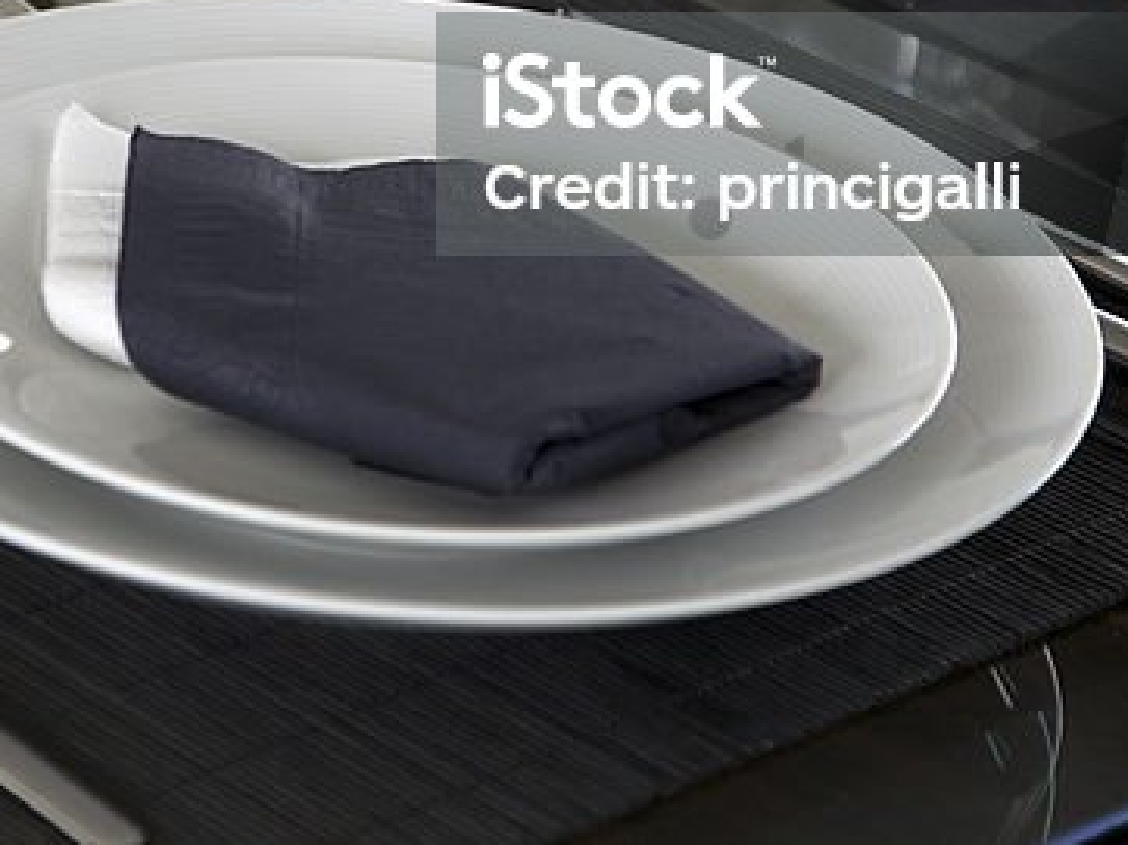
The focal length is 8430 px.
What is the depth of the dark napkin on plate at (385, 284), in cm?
154.3
